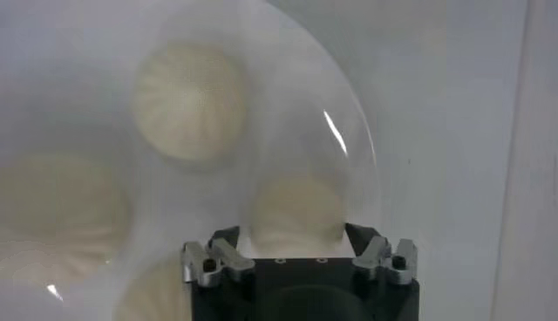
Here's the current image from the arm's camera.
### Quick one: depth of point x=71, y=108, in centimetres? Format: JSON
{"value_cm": 18.6}

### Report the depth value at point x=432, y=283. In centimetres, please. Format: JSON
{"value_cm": 30.2}

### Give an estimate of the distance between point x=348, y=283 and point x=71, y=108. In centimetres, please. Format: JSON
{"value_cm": 20.1}

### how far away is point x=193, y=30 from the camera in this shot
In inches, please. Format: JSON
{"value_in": 8.0}

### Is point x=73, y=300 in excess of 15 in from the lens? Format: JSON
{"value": false}

